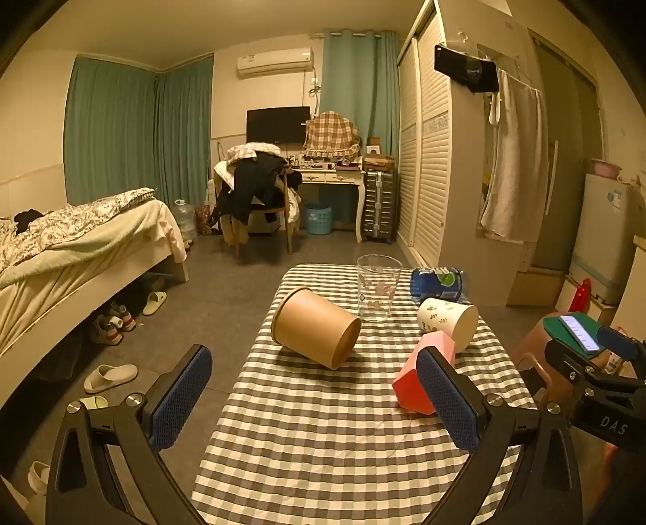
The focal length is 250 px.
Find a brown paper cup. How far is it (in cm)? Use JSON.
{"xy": [315, 333], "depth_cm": 27.3}
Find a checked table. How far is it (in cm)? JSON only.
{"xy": [323, 436], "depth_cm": 20.7}
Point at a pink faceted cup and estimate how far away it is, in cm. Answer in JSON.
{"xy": [411, 381], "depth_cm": 21.9}
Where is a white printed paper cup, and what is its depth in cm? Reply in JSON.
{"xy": [448, 319], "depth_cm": 29.3}
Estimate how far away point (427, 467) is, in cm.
16.2
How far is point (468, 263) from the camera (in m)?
1.210
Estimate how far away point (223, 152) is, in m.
2.610
